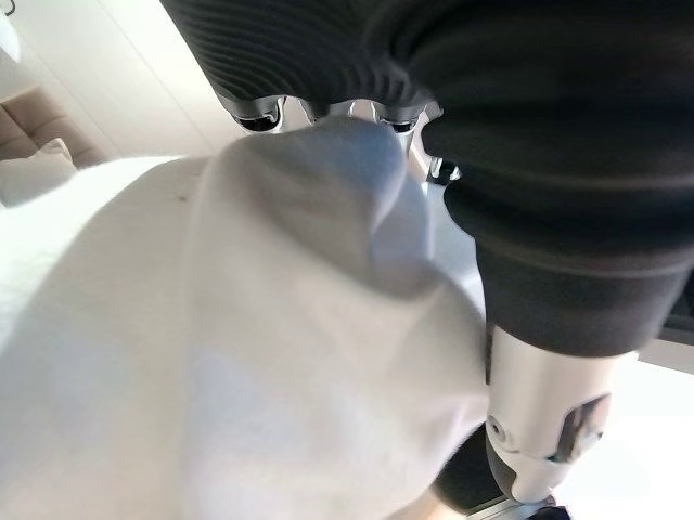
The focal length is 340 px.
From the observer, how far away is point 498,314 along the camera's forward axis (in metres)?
0.072

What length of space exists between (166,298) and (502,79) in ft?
0.312

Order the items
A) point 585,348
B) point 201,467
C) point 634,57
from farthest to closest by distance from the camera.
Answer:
1. point 201,467
2. point 585,348
3. point 634,57

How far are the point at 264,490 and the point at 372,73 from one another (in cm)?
11.3

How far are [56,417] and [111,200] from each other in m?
0.058

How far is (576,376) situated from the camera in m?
0.070

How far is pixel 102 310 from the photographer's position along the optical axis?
92 millimetres

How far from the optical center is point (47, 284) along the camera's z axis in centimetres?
9.1

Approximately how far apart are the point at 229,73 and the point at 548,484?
0.132 m

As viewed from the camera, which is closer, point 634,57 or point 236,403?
point 634,57

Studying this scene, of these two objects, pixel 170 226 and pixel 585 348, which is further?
pixel 170 226

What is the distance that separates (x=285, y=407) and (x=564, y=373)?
0.070m

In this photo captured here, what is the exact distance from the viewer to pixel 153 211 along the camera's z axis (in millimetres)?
94

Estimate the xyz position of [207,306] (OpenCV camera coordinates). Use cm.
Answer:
(-4.2, 0.7, 9.5)

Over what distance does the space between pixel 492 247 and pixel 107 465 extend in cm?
10.5

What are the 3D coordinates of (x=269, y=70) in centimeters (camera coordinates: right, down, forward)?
(-2.0, -4.8, 7.8)

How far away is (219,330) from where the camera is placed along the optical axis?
94mm

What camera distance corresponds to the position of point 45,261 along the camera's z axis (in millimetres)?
93

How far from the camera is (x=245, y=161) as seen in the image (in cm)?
9.4

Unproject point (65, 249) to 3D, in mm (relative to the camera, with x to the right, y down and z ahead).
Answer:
(-81, -8, 92)

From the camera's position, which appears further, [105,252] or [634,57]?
[105,252]

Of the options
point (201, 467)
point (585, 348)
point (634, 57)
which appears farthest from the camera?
point (201, 467)

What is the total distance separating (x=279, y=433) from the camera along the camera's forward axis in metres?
0.095
